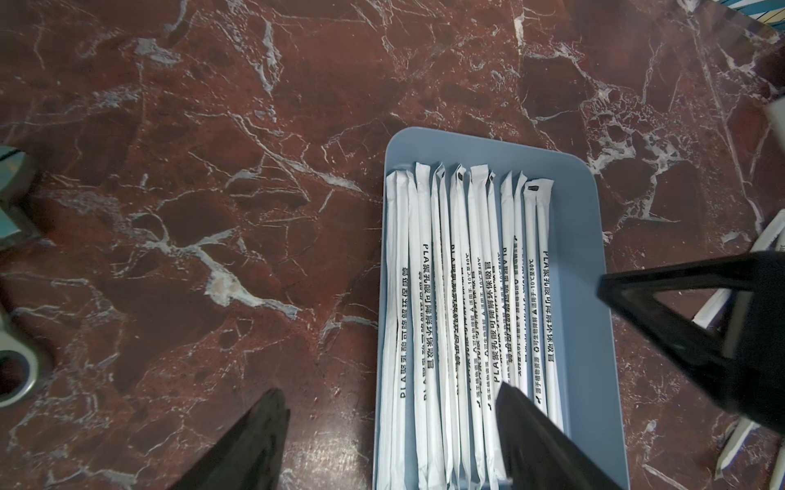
fingers to the grey-blue storage box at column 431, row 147 forward along the tool axis:
169 mm
end effector lateral offset to the grey-blue storage box:
32 mm right
Up/down to aim the jaws at the grey-blue storage box (camera frame):
up
